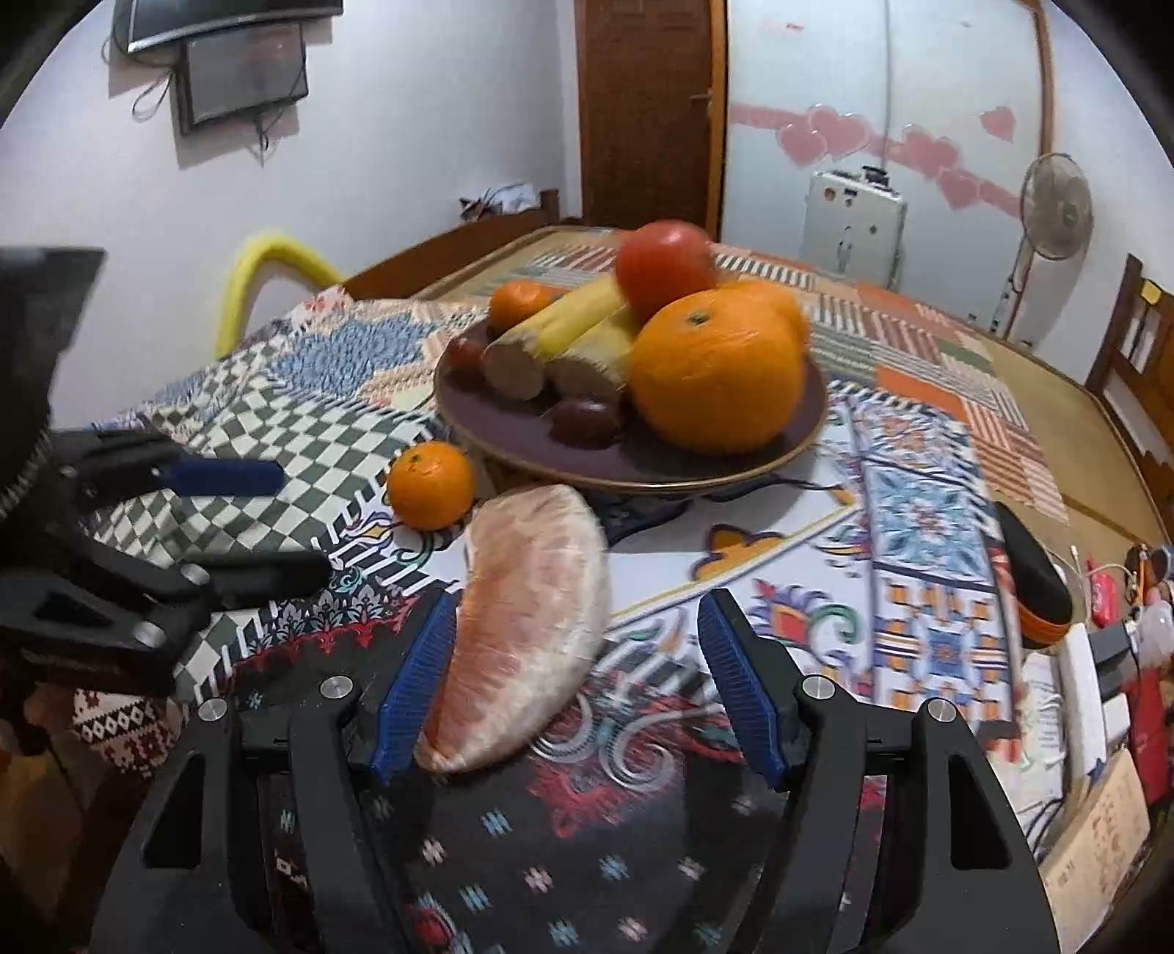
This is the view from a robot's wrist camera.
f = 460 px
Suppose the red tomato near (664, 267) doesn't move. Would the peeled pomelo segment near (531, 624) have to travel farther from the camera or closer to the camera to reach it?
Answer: farther
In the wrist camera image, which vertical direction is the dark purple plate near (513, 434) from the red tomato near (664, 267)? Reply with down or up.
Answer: down
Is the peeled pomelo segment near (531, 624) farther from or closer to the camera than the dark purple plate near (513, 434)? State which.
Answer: closer
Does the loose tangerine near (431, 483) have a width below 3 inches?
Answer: Yes.
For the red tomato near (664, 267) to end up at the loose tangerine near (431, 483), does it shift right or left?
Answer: left
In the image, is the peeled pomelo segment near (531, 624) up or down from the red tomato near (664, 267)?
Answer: down
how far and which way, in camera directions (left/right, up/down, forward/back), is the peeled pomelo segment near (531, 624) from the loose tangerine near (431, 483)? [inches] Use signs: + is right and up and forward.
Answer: 1.5, -1.5, -1.5
